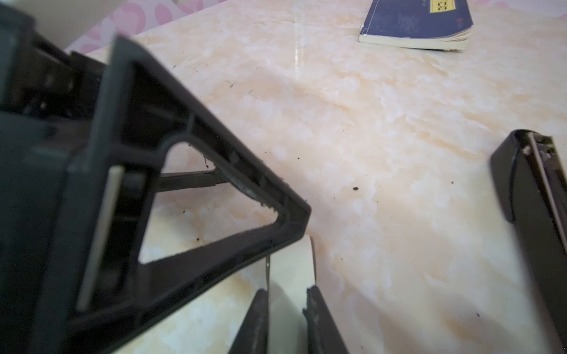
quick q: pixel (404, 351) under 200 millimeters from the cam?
Yes
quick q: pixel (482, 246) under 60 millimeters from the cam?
No
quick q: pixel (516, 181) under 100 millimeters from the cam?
No
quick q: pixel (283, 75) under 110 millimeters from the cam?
No
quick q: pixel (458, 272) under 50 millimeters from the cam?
No
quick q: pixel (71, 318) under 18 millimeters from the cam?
No
